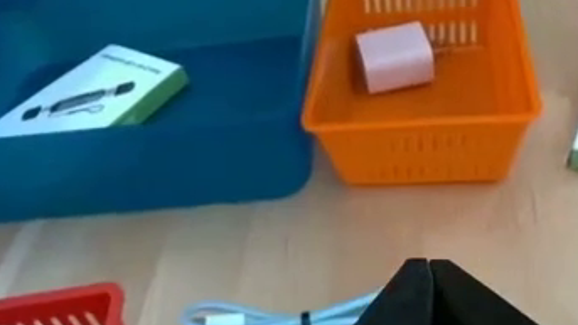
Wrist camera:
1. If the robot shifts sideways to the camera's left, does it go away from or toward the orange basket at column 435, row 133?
away from
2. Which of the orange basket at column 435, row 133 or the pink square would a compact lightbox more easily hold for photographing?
the pink square
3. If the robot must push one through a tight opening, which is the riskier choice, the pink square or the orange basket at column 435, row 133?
the orange basket
